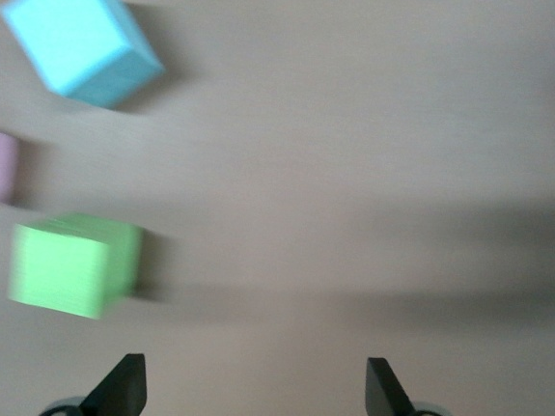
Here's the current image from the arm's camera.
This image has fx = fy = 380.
(1) Looking from the bottom of the picture upward, is the green block near column 73, row 265 seen later than the blue block near column 79, row 48?
Solution: no
(2) Where would you grab the blue block near column 79, row 48, its left or right side, to pull it in toward the middle of the image?
Solution: right
(3) Which side of the blue block near column 79, row 48 would you tap to send it away from the middle of the picture, right or left?
Solution: right
